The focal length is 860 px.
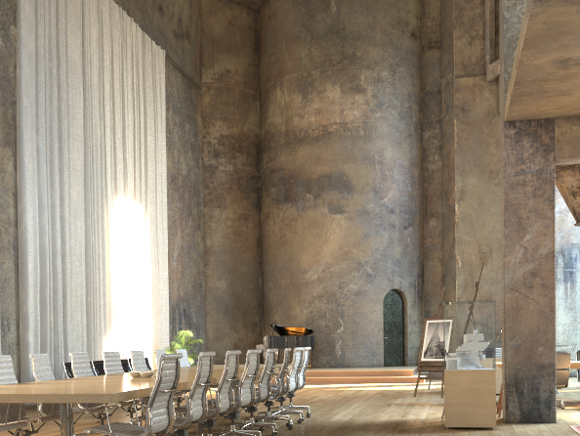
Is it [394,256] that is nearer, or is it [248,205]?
[394,256]

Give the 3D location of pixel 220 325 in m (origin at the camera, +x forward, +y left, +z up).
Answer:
(26.15, 2.13, -3.25)

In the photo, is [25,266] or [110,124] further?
[110,124]

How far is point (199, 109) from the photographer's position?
1050 inches

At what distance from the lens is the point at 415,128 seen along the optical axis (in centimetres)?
2687

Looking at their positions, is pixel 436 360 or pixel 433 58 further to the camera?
pixel 433 58

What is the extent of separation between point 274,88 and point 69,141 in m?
11.1

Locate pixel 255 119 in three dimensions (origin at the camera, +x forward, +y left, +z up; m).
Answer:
(28.05, 1.12, 3.03)

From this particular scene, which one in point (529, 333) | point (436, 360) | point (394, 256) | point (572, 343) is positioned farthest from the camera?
point (394, 256)

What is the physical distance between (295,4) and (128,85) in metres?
8.12

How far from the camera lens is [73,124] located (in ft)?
56.2

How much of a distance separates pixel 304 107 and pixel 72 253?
11332 millimetres

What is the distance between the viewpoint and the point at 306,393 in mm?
18103

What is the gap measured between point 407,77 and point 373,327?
7.47m

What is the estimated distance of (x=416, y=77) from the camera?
89.1 ft

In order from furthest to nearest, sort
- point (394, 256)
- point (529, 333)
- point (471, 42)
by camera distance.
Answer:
point (394, 256), point (471, 42), point (529, 333)

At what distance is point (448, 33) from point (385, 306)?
323 inches

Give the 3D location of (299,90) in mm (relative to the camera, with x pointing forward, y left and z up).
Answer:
(26388, -235, 3656)

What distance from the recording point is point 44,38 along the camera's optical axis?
53.0ft

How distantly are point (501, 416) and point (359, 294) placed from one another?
13241 millimetres

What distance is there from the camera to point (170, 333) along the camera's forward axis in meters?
22.6

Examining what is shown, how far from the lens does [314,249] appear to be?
83.7 ft

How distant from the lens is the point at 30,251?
1489 centimetres
